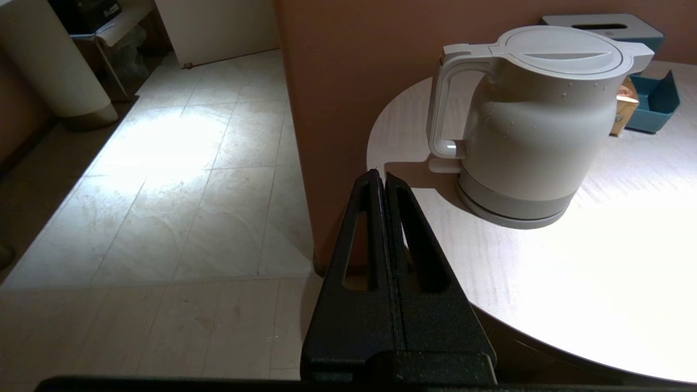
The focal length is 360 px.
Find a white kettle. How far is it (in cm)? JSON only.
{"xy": [555, 68], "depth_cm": 31.0}
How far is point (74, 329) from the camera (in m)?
1.076
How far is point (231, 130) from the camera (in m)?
1.726
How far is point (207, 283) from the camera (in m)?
1.158
